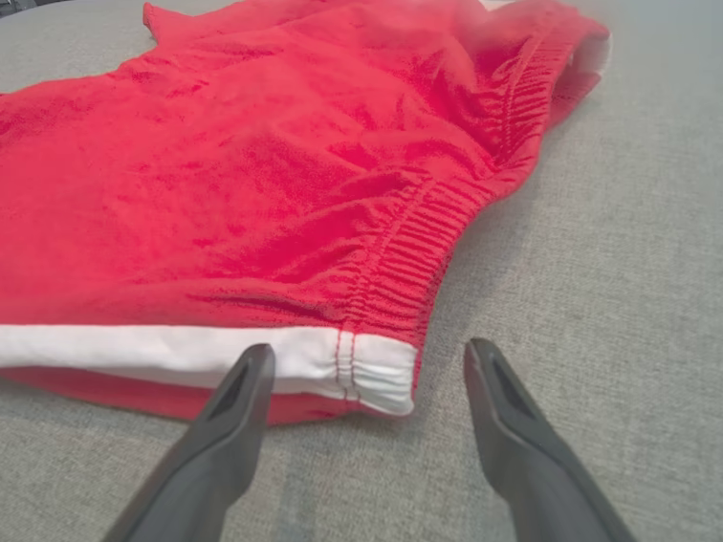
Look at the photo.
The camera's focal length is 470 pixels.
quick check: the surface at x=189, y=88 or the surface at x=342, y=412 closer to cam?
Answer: the surface at x=342, y=412
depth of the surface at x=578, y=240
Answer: 15.2 cm
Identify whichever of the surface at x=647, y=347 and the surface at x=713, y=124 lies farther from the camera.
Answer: the surface at x=713, y=124
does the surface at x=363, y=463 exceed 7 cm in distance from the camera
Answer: yes
